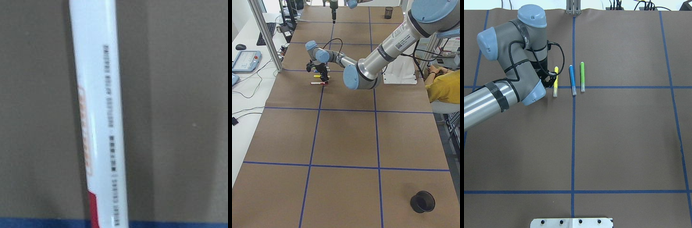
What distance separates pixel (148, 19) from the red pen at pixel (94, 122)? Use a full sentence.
Going straight from pixel (148, 19) to the red pen at pixel (94, 122) covers 1.7 inches.
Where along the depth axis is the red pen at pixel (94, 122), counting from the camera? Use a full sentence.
The distance between the lens and the red pen at pixel (94, 122) is 5.0 inches.
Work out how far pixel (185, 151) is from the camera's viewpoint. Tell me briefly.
The picture puts pixel (185, 151) at a depth of 5.7 inches.
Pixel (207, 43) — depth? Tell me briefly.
Measured from the camera, pixel (207, 43) is 5.2 inches away.
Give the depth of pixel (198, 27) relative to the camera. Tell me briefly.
By my estimate, pixel (198, 27) is 5.1 inches from the camera.
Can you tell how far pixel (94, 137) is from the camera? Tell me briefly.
Measured from the camera, pixel (94, 137) is 5.1 inches away.
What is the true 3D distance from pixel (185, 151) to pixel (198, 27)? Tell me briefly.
As the crow flies, pixel (185, 151) to pixel (198, 27) is 1.9 inches.
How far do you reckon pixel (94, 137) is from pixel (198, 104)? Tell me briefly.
From pixel (94, 137) to pixel (198, 104) it is 1.7 inches.
